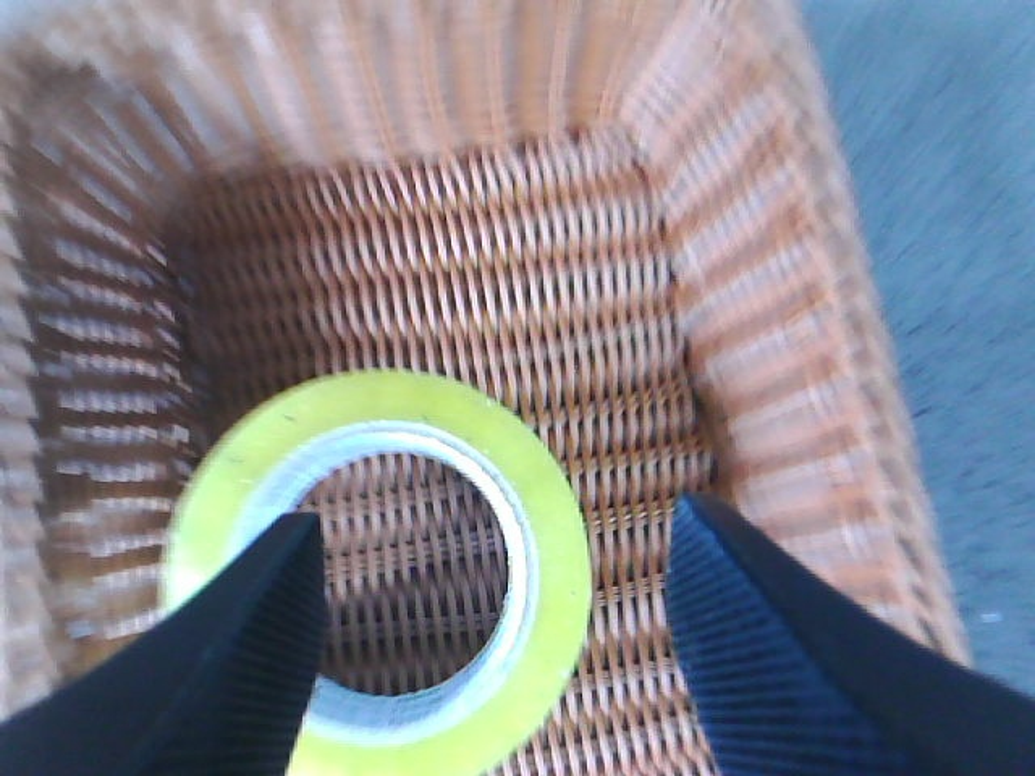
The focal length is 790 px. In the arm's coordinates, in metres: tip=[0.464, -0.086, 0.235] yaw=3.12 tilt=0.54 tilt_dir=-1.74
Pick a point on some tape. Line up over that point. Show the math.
Tape: pixel (458, 726)
Where the gripper would land: (464, 535)
Offset right in the image ≈ -0.002 m
Offset up in the image ≈ -0.046 m
Image right, in the arm's axes = (cos(yaw), sin(yaw)) = (cos(3.12), sin(3.12)) = (-1.000, 0.022)
Image up, in the arm's axes = (-sin(yaw), cos(yaw)) = (-0.022, -1.000)
Move = offset right × image right + offset up × image up = -0.002 × (-1.000, 0.022) + (-0.046) × (-0.022, -1.000) = (0.003, 0.046) m
New position = tip + move = (0.464, -0.086) + (0.003, 0.046) = (0.467, -0.040) m
Distance to move = √(0.003² + 0.046²) = 0.046 m
Lined up already (within 0.02 m)? 0.046 ≥ 0.02, so no
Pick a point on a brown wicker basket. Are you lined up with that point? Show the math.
Brown wicker basket: pixel (573, 209)
Where the gripper would land: (464, 535)
Offset right in the image ≈ 0.034 m
Offset up in the image ≈ 0.112 m
Image right, in the arm's axes = (cos(yaw), sin(yaw)) = (cos(3.12), sin(3.12)) = (-1.000, 0.022)
Image up, in the arm's axes = (-sin(yaw), cos(yaw)) = (-0.022, -1.000)
Move = offset right × image right + offset up × image up = 0.034 × (-1.000, 0.022) + 0.112 × (-0.022, -1.000) = (-0.036, -0.111) m
New position = tip + move = (0.464, -0.086) + (-0.036, -0.111) = (0.428, -0.197) m
Distance to move = √((-0.036)² + (-0.111)²) = 0.117 m
Lined up (within 0.02 m)? 0.117 ≥ 0.02, so no
